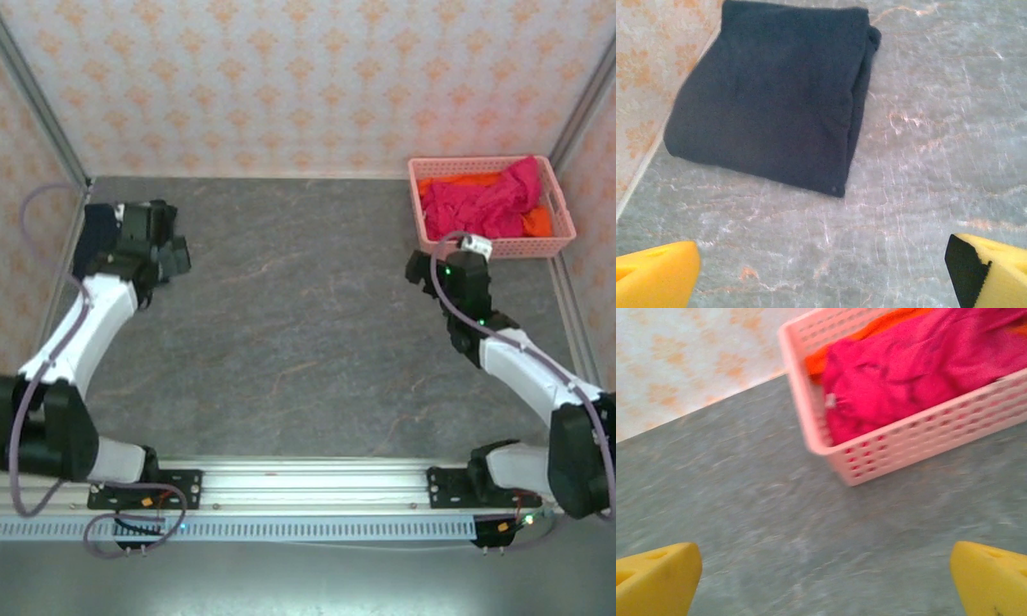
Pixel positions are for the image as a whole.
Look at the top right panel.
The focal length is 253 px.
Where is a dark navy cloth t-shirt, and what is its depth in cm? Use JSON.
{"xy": [770, 96], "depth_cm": 30.0}
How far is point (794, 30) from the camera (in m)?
0.322
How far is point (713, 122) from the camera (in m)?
0.291
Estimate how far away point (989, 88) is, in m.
0.293
